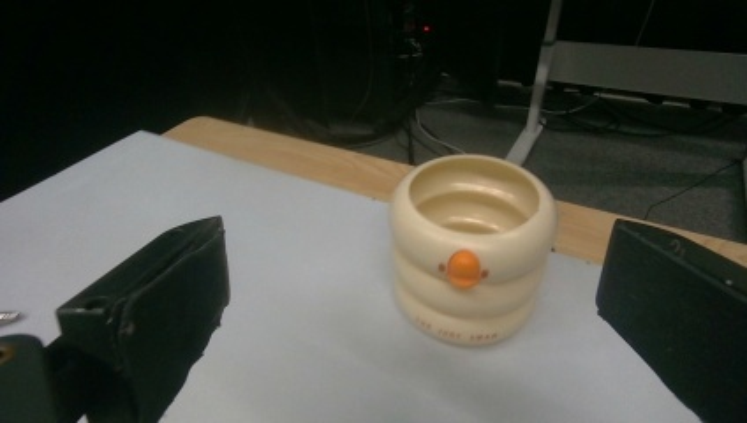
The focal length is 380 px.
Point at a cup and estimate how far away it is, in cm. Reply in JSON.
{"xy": [473, 214], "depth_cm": 28.6}
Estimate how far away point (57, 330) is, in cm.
29.7
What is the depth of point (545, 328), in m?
0.266
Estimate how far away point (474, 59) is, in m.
1.645
